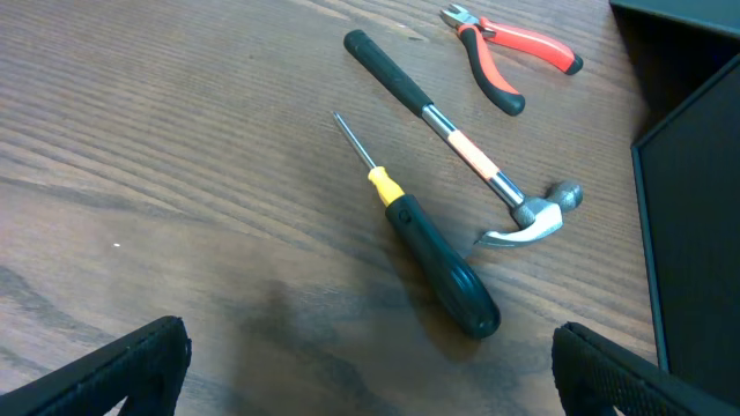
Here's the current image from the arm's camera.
1. whether the surface at [56, 157] is farther from the viewer than the surface at [661, 106]
Answer in JSON.
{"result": false}
2. Tell me the distance between the camera and the surface at [87, 154]. Measure in centimeters. Answer in JSON.
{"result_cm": 20.2}
3. Range to the surface at [19, 288]? Measure in centimeters. Answer in JSON.
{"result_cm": 16.7}
4. distance the surface at [481, 45] and the surface at [19, 288]
Measure in centimeters. Answer in JSON.
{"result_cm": 29.4}
